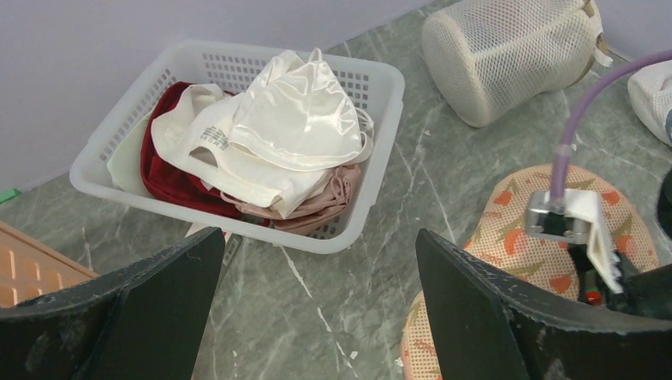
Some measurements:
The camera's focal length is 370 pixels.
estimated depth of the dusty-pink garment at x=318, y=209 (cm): 41.7
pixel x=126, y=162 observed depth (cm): 45.9
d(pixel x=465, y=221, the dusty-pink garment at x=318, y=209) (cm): 18.3
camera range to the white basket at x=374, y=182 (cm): 37.4
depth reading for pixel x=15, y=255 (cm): 22.7
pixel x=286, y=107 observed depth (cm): 45.4
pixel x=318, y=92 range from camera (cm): 45.6
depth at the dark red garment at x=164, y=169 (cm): 47.1
